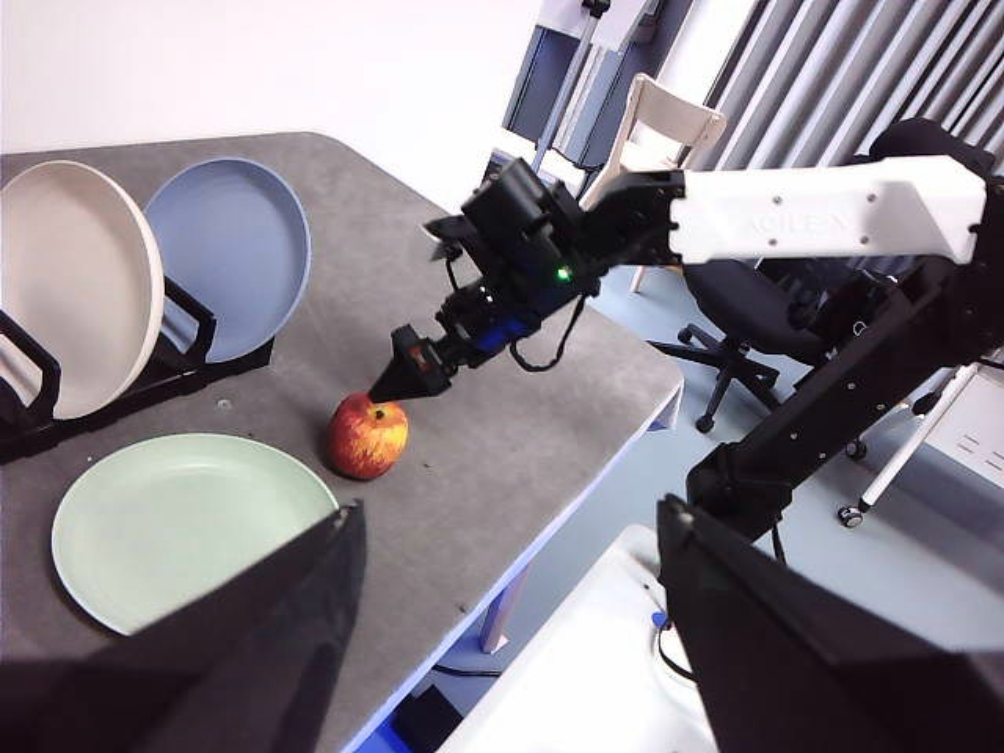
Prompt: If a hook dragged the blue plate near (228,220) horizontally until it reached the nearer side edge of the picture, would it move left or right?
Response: Left.

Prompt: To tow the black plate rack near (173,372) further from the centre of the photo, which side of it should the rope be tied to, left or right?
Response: Left.

